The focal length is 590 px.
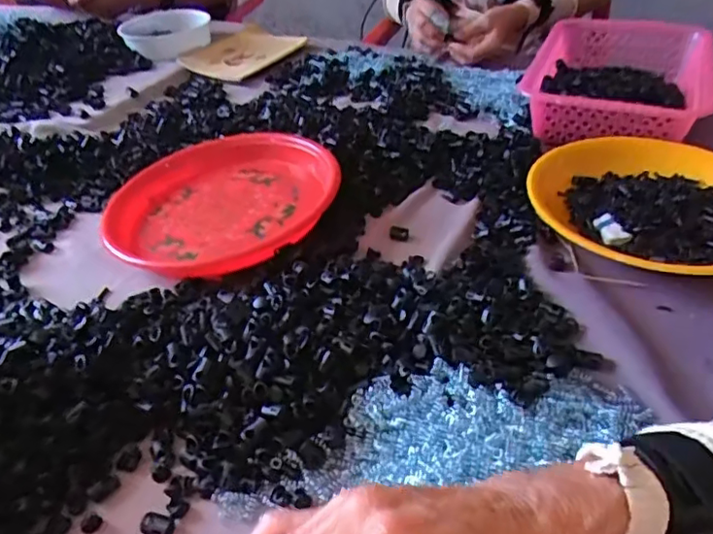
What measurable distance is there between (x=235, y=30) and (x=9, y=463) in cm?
92.5

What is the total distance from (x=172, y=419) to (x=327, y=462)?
0.123m

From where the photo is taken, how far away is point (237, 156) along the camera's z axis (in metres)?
0.703

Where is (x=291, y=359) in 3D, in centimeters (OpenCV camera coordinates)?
(-4.8, 6.9, 43.9)

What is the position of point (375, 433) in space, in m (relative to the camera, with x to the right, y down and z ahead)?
(0.013, 0.118, 0.418)

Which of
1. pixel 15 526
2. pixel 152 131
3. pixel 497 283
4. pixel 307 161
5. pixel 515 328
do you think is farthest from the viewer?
pixel 152 131

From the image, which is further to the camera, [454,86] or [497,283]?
[454,86]

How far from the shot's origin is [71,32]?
41.03 inches

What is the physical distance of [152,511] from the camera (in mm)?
393

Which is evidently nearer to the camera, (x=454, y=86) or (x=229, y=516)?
(x=229, y=516)

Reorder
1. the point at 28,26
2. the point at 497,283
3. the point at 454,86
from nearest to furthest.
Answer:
the point at 497,283
the point at 454,86
the point at 28,26

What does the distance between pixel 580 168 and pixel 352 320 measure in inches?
13.27

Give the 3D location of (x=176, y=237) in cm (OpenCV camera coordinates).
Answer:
(-19.1, -3.1, 62.3)

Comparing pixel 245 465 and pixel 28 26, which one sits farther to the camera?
pixel 28 26

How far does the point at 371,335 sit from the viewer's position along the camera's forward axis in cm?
47.4

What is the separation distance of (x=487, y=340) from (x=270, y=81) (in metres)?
0.671

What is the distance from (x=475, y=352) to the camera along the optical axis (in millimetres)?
454

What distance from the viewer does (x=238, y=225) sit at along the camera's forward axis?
2.049 ft

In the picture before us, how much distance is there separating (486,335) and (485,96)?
19.33 inches

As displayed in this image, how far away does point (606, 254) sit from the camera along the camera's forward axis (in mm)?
532

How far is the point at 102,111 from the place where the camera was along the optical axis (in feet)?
2.925

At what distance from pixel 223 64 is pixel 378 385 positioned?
78.3cm

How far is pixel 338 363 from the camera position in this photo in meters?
0.454
